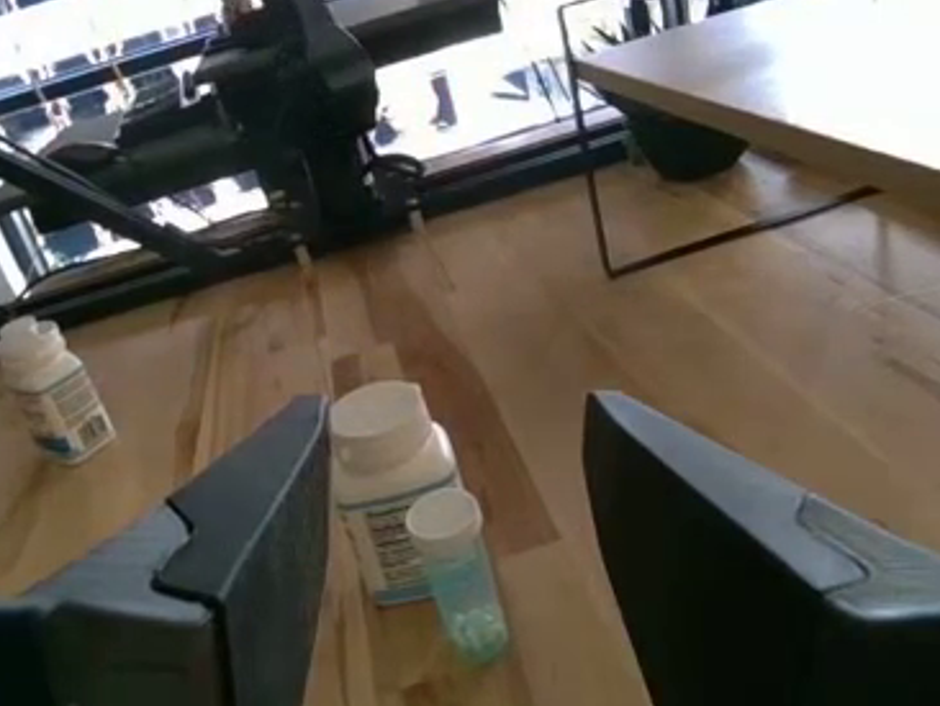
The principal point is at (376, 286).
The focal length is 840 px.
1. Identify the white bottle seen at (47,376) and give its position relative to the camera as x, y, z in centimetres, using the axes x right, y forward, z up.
(-20.6, 50.3, -5.5)
